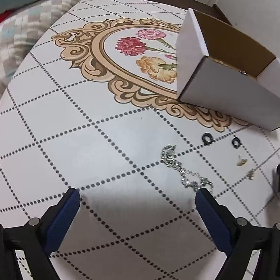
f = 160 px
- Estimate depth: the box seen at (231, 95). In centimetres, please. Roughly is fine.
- around 14 centimetres
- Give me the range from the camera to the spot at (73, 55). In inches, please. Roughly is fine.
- around 7 inches
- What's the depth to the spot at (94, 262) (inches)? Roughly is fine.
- around 4 inches
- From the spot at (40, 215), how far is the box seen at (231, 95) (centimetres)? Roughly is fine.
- around 23 centimetres
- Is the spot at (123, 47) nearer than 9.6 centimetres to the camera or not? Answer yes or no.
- no
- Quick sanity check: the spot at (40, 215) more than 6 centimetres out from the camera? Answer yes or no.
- yes
